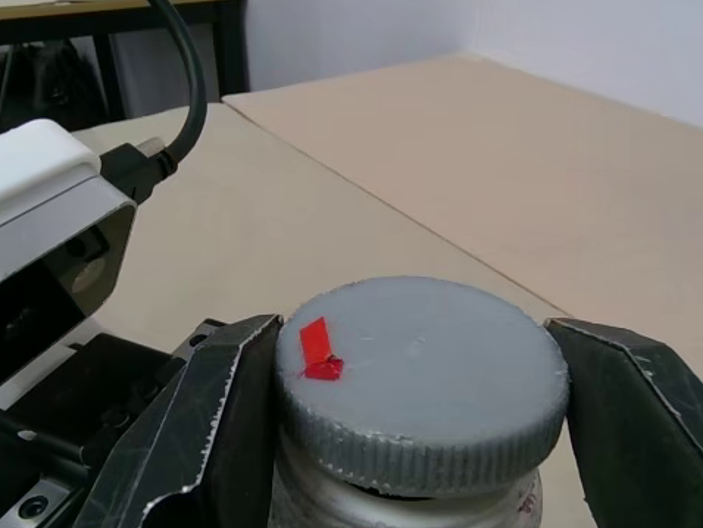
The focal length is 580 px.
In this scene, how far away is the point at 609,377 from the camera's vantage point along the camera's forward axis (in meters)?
0.08

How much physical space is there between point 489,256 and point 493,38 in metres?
0.50

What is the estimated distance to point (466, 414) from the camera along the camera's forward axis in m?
0.08

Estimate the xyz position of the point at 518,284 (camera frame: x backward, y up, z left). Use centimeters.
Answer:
(-38.6, -1.4, -11.2)

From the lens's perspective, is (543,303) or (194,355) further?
(543,303)

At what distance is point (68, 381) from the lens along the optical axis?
15.0 cm

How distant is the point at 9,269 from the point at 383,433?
76mm

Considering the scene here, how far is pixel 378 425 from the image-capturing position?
0.246 feet

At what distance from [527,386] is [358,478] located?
0.03 m

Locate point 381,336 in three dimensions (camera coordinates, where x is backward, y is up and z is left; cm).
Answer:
(-9.3, -1.2, -0.5)

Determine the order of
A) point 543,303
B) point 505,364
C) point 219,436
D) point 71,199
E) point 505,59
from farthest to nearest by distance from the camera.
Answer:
1. point 505,59
2. point 543,303
3. point 71,199
4. point 505,364
5. point 219,436

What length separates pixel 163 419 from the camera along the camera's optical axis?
67 millimetres

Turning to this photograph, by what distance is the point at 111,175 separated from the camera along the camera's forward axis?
0.14m

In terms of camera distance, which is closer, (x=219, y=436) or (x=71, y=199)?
(x=219, y=436)

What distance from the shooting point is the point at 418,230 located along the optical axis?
17.42 inches

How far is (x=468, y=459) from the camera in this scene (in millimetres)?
73

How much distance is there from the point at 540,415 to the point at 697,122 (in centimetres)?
69.1

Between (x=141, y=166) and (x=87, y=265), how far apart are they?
0.116 ft

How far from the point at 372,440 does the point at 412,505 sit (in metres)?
0.01

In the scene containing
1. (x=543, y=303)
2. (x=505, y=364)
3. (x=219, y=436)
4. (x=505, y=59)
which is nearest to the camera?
(x=219, y=436)

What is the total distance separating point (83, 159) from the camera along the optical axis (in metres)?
0.12

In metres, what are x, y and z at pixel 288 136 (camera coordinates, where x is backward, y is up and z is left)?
(-0.594, 0.129, 0.063)
